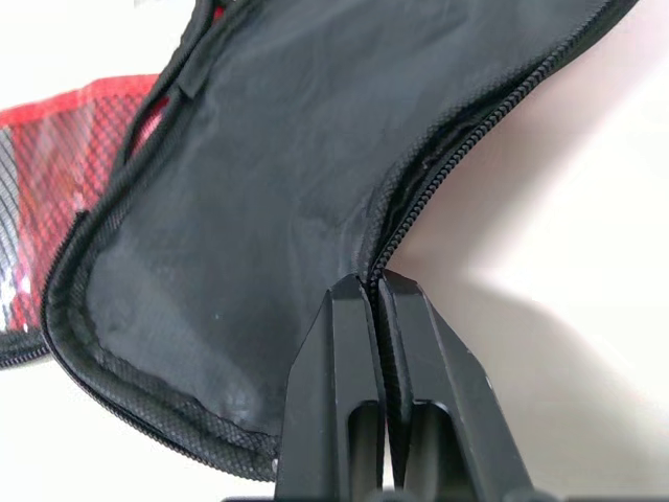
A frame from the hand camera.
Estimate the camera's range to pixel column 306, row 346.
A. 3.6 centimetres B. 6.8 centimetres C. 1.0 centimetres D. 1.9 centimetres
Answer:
B
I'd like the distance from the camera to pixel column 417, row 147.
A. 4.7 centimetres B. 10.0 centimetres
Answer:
B
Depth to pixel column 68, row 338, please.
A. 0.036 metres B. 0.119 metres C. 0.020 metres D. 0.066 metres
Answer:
B
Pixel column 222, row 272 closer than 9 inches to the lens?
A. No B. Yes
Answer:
B
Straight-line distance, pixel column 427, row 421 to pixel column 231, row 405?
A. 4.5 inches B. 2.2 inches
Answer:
B
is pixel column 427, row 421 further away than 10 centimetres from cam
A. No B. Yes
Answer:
A
